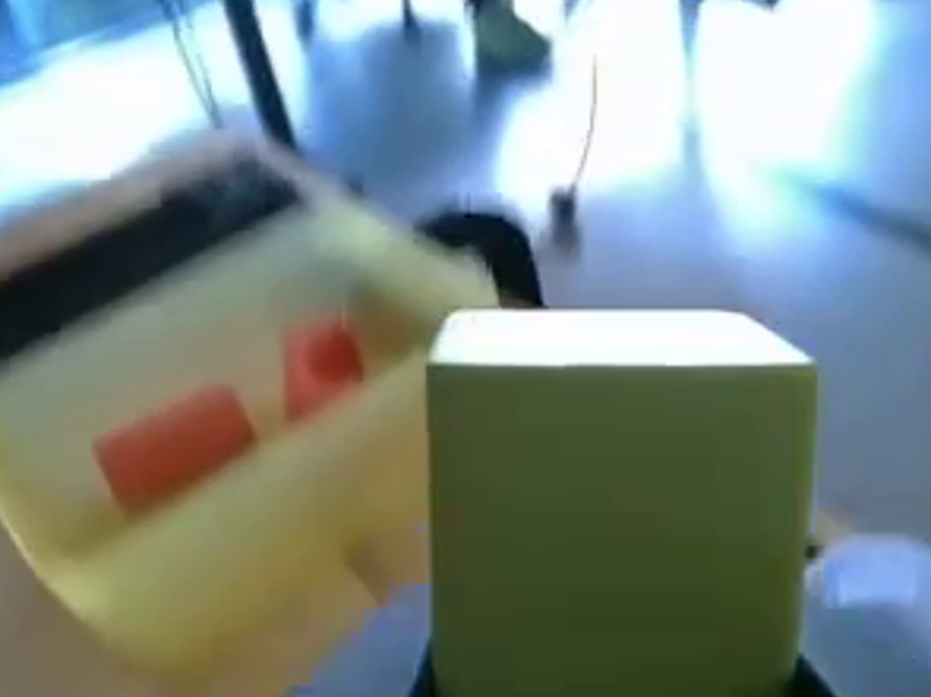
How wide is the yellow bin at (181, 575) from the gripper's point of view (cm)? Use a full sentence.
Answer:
For the yellow bin at (181, 575), the width is 19.3 cm.
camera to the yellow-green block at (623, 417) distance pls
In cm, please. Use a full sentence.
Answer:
Relative to the camera, the yellow-green block at (623, 417) sits at a depth of 7.5 cm.
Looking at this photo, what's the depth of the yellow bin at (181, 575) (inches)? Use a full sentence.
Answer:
The camera is separated from the yellow bin at (181, 575) by 13.5 in.
